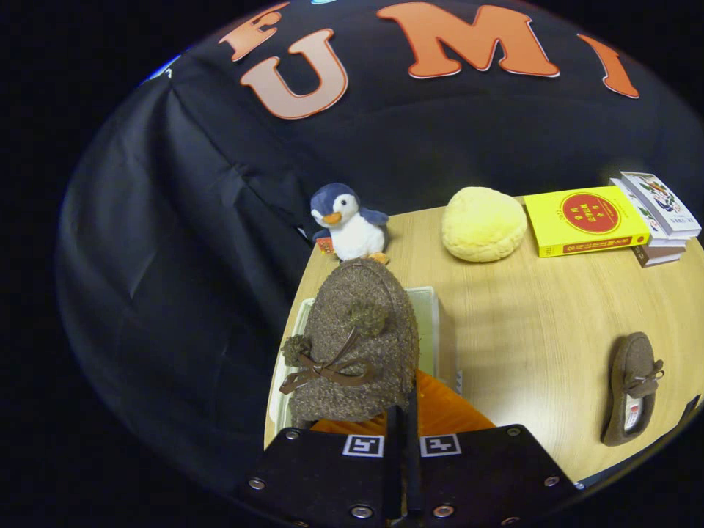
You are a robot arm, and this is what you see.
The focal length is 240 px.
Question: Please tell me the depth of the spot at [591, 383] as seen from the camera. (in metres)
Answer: 0.181

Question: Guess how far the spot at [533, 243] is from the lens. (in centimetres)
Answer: 39.4

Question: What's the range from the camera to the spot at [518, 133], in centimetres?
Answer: 39.8

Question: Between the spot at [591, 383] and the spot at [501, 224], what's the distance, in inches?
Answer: 14.2

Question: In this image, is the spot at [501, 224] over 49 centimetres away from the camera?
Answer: no

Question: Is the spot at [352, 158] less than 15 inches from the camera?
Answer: no

